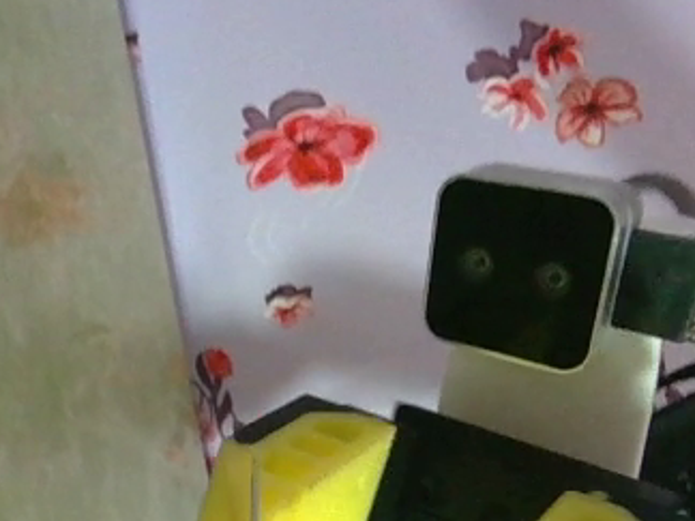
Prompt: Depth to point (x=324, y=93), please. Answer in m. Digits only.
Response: 0.750

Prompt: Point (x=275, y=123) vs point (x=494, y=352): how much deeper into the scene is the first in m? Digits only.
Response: 0.542

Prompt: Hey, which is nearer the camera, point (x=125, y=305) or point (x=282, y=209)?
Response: point (x=125, y=305)

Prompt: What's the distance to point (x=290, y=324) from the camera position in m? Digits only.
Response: 0.748

